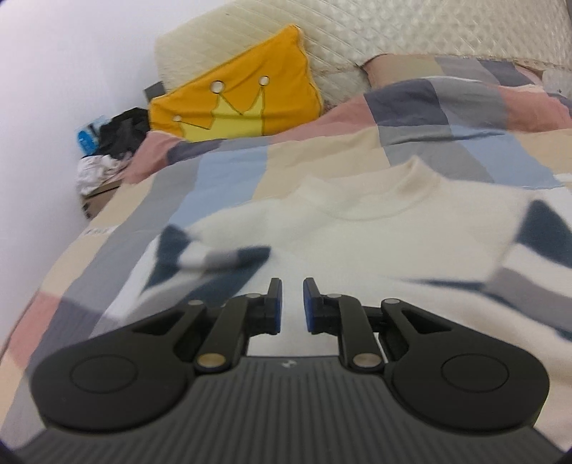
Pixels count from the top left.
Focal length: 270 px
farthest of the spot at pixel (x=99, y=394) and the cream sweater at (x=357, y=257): the cream sweater at (x=357, y=257)
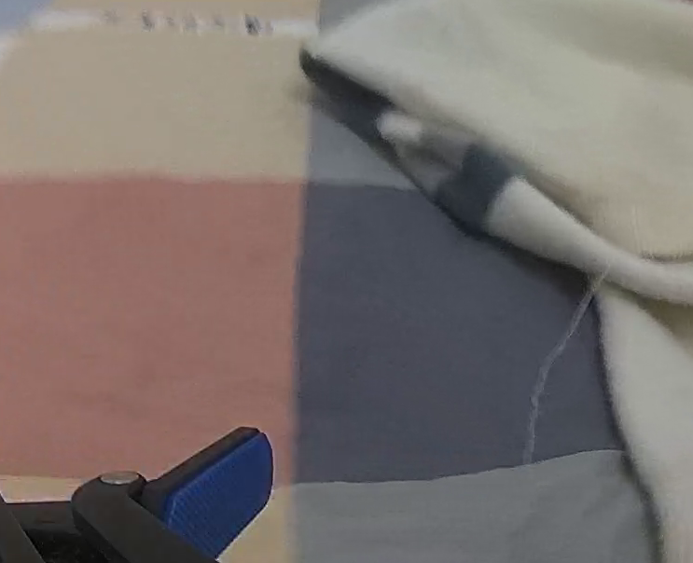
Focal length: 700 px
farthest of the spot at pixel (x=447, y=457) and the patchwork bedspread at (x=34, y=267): the patchwork bedspread at (x=34, y=267)
